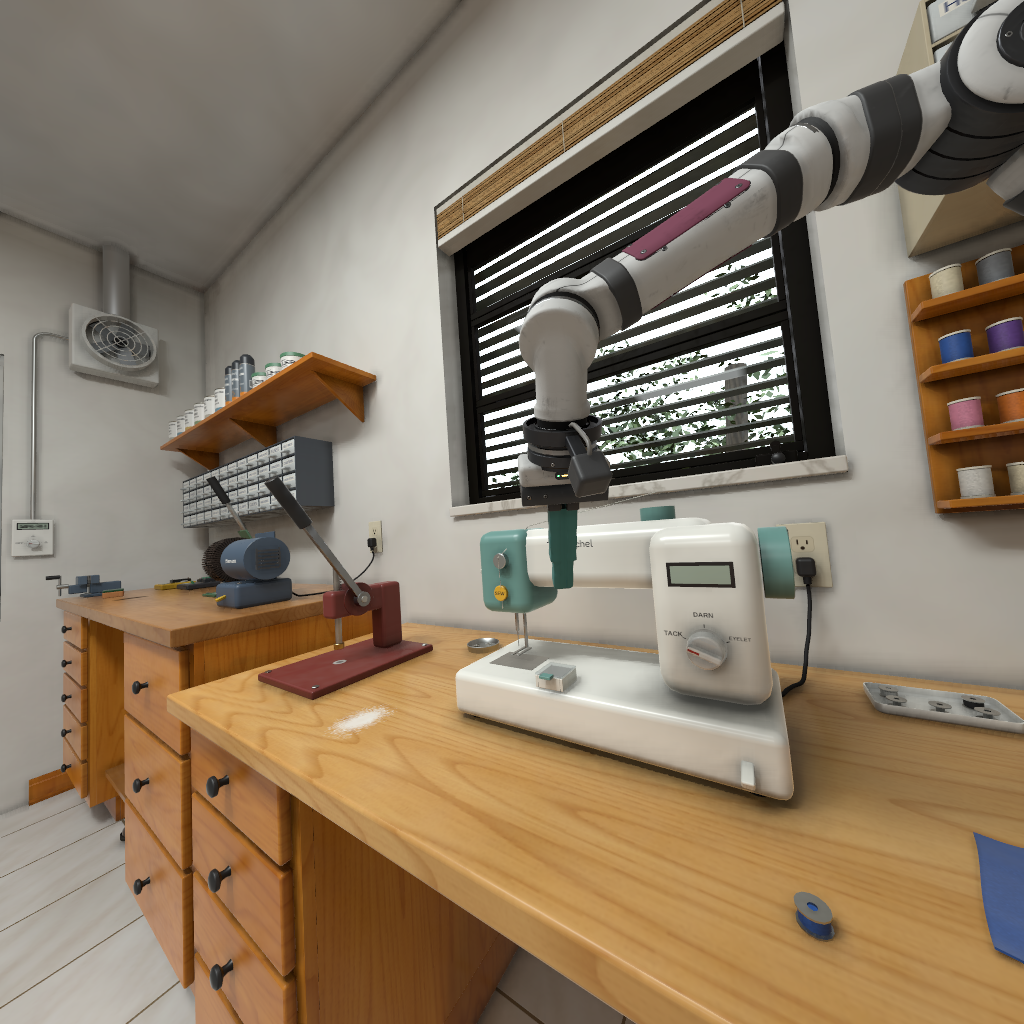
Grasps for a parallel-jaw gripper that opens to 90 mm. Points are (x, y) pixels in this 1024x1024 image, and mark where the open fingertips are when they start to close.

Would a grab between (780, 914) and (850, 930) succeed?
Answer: Yes

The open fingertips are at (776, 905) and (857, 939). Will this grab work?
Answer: Yes

